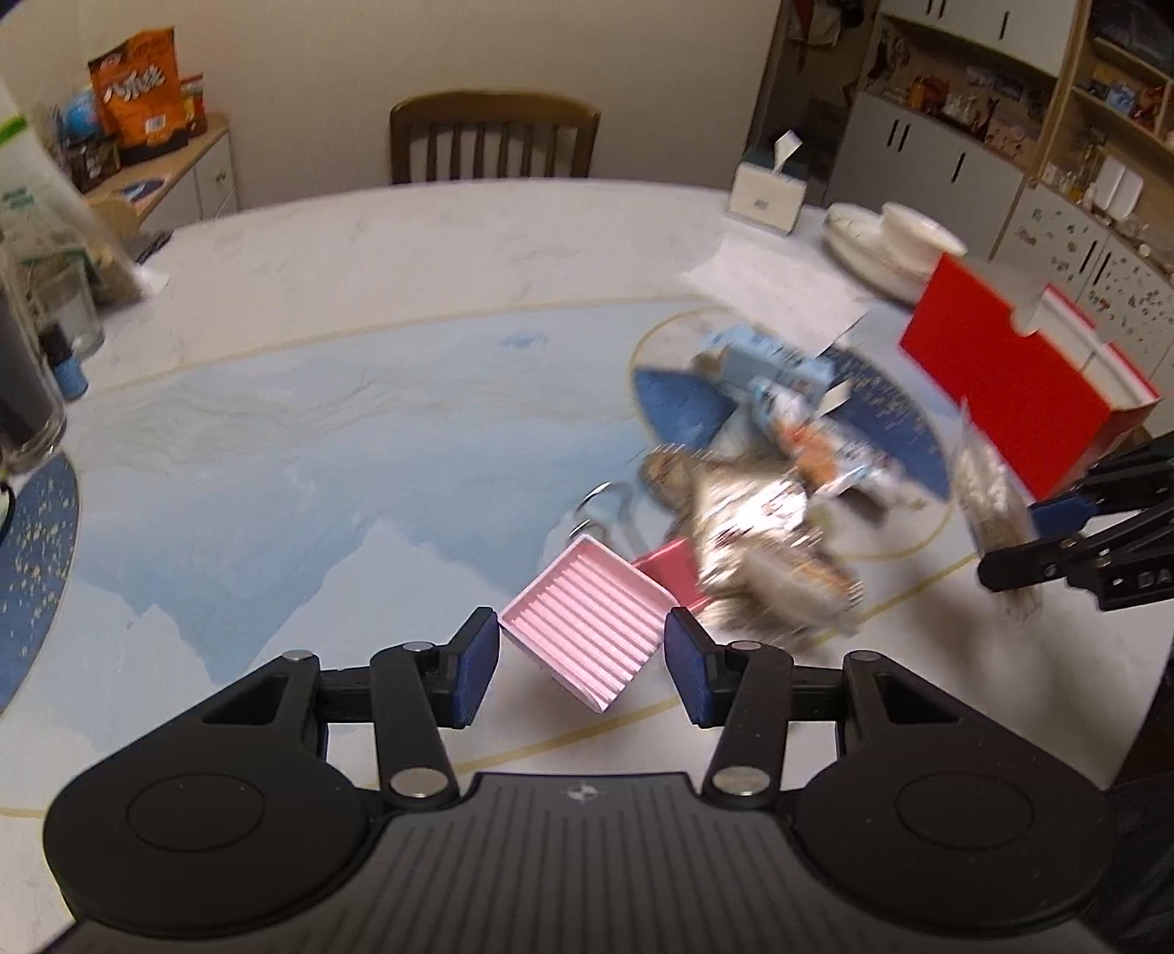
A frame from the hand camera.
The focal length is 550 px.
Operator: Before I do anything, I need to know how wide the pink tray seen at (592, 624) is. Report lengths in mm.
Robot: Around 42 mm, I'd say.
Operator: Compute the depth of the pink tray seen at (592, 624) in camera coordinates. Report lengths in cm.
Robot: Looks like 16.1 cm.
